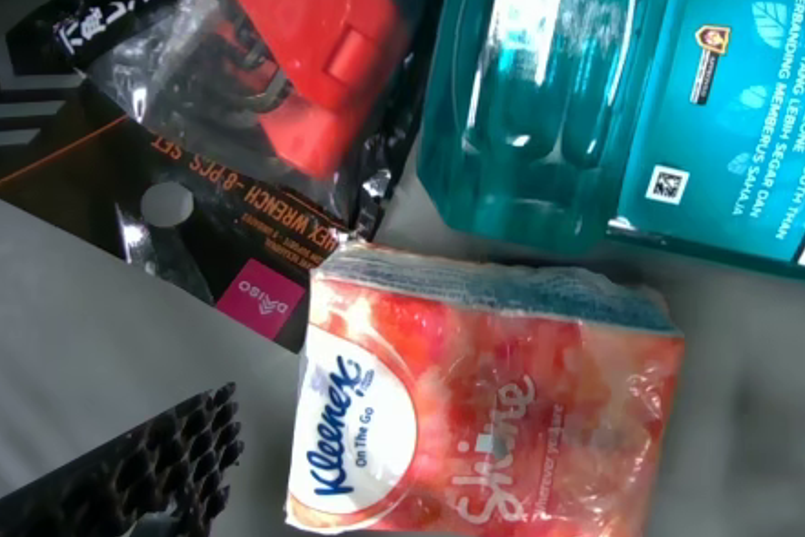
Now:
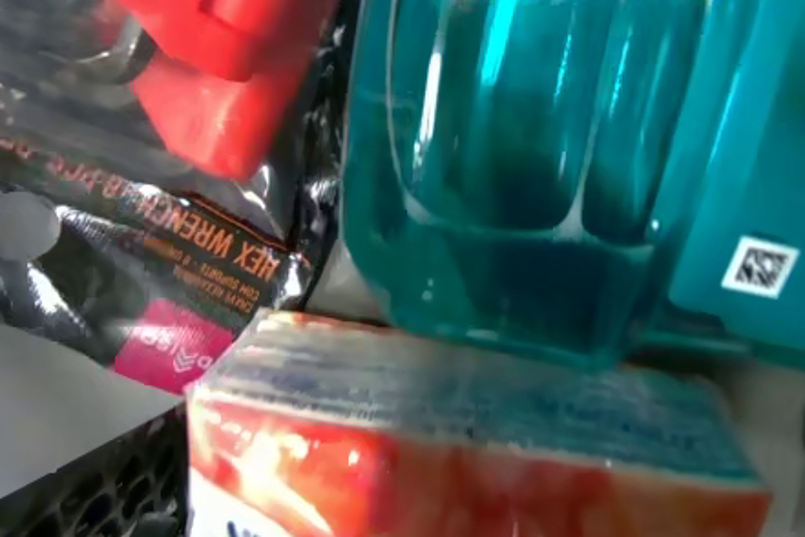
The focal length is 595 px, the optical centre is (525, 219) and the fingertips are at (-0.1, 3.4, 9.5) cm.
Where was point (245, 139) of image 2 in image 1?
[331, 151]
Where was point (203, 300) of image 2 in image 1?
[284, 263]
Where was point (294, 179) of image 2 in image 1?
[358, 181]
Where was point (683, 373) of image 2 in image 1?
[634, 284]
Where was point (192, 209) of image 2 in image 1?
[283, 199]
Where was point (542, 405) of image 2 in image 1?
[538, 294]
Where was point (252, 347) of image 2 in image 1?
[344, 257]
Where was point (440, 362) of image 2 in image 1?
[465, 273]
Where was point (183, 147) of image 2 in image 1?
[289, 155]
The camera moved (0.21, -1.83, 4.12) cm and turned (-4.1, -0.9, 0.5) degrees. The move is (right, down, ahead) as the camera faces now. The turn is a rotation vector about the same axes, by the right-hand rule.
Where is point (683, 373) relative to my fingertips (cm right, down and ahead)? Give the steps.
In image 1: (634, 284)
Lens distortion: small
Corrected for the turn = (634, 284) rotated by (4.1, 0.9, -0.5) degrees = (643, 240)
Disparity in y = 240 - 373 = -133 px
Pixels from centre = 240 - 219 = 21 px
Depth = (focal length * move down - pixels from centre * move ahead) / disparity = (595 * (-1.83) - 21 * 4.12) / (-133) = (-1088.85 - 86.52) / (-133) = -1175.37 / (-133) = 8.8 cm
Right of the camera = (x - centre x) * depth / focal length = (683 - 525) * 8.8 / 595 = 2.3 cm
Down from the camera = (y - centre y) * depth / focal length = (373 - 219) * 8.8 / 595 = 2.3 cm
Offset = (right, down, depth) - fingertips = (2.3, 2.3, 8.8) - (-0.1, 3.4, 9.5) = (2.4, -1.1, -0.7) cm
Between the fingers? maybe
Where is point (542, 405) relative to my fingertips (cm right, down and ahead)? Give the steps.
In image 1: (538, 294)
Lens distortion: small
Corrected for the turn = (538, 294) rotated by (4.1, 0.9, -0.5) degrees = (548, 251)
Disparity in y = 251 - 405 = -154 px
Pixels from centre = 251 - 219 = 32 px
Depth = (focal length * move down - pixels from centre * move ahead) / disparity = (595 * (-1.83) - 32 * 4.12) / (-154) = (-1088.85 - 131.84) / (-154) = -1220.69 / (-154) = 7.9 cm
Right of the camera = (x - centre x) * depth / focal length = (542 - 525) * 7.9 / 595 = 0.2 cm
Down from the camera = (y - centre y) * depth / focal length = (405 - 219) * 7.9 / 595 = 2.5 cm
Offset = (right, down, depth) - fingertips = (0.2, 2.5, 7.9) - (-0.1, 3.4, 9.5) = (0.3, -0.9, -1.6) cm
Between the fingers? maybe
